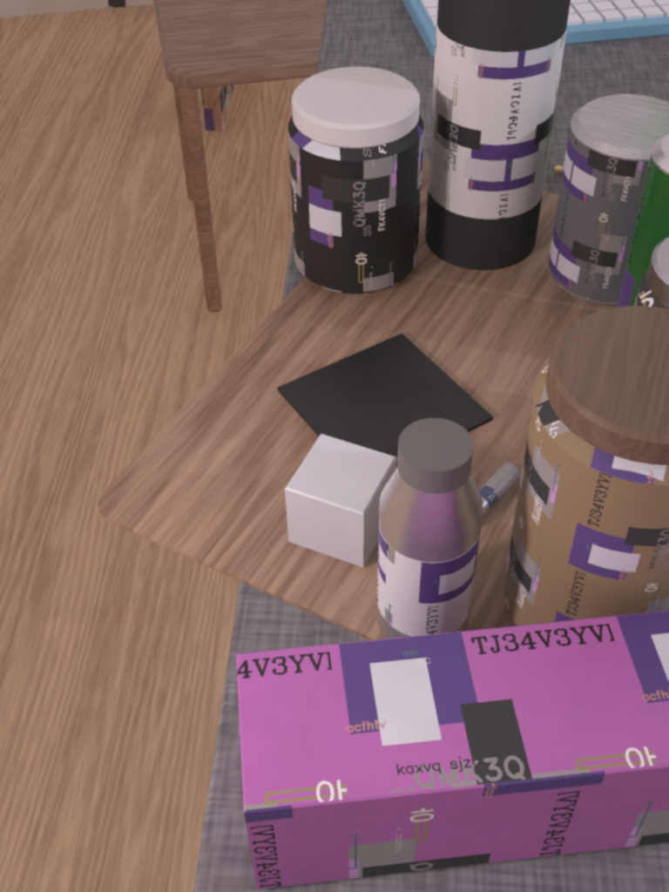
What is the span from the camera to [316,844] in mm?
388

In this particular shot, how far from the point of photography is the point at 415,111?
1.999 ft

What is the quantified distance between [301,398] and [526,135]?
210 mm

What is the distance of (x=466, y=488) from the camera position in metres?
0.424

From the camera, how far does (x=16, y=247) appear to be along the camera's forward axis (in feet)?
6.740

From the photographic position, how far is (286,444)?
23.00 inches

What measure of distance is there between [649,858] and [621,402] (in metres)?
0.187

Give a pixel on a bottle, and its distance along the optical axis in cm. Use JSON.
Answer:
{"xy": [429, 532], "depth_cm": 42.5}

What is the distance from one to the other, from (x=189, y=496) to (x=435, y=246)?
0.860ft

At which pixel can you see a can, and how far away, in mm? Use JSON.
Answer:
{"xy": [603, 192], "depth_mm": 611}

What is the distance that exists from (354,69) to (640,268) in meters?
0.216

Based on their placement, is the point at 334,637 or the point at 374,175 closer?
the point at 334,637

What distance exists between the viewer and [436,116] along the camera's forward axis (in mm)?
645

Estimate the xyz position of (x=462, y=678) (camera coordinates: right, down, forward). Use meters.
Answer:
(0.049, 0.089, 0.399)

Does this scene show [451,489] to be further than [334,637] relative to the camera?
No

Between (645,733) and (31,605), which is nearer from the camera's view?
(645,733)

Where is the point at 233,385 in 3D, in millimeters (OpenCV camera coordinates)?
(-60, -36, 619)

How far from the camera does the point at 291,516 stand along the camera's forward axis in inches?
20.42

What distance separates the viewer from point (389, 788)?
36.8 centimetres
